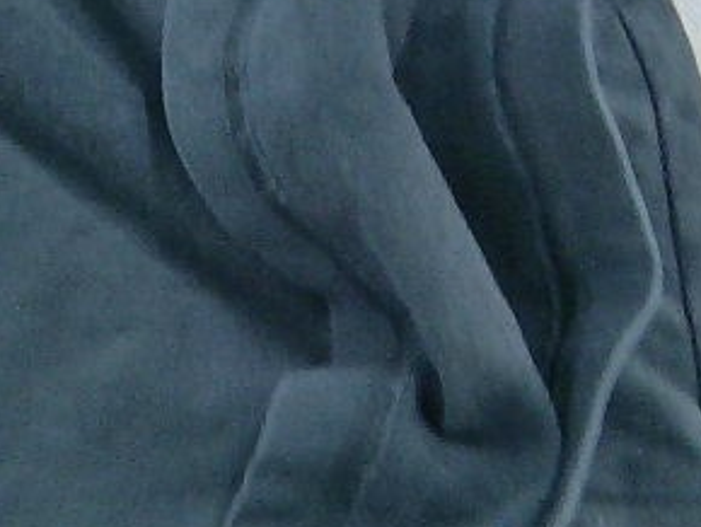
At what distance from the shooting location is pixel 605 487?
20.0cm

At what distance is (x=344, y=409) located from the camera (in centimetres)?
20.7

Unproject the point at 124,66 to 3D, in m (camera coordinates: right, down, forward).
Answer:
(-0.049, -0.043, 0.242)

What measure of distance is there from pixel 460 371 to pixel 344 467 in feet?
0.093

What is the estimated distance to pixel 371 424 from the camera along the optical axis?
20.5 cm

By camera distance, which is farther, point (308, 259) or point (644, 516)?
point (308, 259)

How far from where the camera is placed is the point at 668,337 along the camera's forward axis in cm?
20.7

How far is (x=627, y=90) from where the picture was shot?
22.2 centimetres

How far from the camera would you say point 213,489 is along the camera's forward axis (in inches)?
8.66

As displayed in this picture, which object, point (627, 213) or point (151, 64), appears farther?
point (151, 64)

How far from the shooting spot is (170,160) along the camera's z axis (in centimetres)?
23.7

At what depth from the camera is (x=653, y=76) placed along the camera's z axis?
0.227m

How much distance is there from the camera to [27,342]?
9.07 inches

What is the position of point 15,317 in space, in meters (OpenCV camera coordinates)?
(-0.070, 0.011, 0.232)

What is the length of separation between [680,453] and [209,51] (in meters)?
0.120

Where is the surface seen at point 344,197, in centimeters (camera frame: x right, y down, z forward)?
(-0.1, -1.2, 20.3)

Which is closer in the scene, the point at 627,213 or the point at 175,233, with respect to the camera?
the point at 627,213

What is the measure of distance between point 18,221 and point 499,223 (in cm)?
10.1

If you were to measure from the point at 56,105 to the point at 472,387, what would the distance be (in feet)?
0.363

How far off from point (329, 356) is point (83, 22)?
0.306ft

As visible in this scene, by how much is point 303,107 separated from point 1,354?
0.274 ft
